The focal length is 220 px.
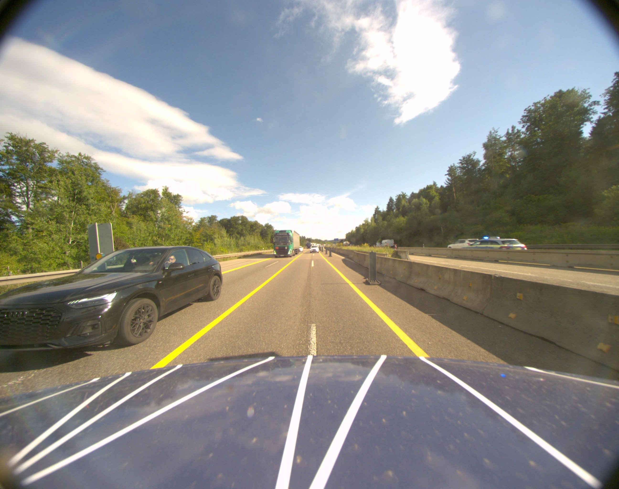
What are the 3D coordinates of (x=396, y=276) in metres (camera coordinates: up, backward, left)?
(-1.22, -9.06, -3.56)

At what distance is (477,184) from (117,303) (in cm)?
9862

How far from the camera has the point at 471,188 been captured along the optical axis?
76490 millimetres

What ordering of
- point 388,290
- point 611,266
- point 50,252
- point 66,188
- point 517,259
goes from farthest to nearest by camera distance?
1. point 66,188
2. point 50,252
3. point 517,259
4. point 611,266
5. point 388,290

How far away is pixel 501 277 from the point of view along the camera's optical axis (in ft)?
28.0

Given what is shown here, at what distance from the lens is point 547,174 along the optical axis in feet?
161

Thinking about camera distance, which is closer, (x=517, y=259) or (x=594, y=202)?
(x=517, y=259)

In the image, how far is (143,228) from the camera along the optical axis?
29.8 m

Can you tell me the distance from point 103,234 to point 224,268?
7616 millimetres

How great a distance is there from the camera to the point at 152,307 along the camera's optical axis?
3920 mm

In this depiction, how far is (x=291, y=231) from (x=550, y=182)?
200ft

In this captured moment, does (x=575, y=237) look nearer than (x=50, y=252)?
No

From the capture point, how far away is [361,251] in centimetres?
2348

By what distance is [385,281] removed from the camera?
943 cm

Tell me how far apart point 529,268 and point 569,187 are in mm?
53304

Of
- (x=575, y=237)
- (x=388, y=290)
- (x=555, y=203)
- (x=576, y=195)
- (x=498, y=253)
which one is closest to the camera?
(x=388, y=290)

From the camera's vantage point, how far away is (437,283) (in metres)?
6.18

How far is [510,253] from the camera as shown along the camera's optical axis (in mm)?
12918

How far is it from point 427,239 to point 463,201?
3647 centimetres

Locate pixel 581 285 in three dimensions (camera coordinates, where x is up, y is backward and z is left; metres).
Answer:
(-1.20, -6.80, -8.47)

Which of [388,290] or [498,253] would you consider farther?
[498,253]

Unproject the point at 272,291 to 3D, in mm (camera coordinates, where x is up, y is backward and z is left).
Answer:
(-1650, -8073, 1404)

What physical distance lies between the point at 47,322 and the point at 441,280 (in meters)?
7.64
